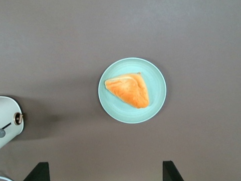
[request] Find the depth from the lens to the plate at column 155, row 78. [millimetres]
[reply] The depth is 571 mm.
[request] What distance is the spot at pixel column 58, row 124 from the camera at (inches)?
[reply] Estimated at 24.7 in.
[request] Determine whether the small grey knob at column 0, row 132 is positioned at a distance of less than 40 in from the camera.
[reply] Yes
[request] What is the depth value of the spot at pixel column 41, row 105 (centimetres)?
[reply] I'd say 61.4 cm.
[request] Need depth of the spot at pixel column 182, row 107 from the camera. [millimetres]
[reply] The depth is 599 mm.
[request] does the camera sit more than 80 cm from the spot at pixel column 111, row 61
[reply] No
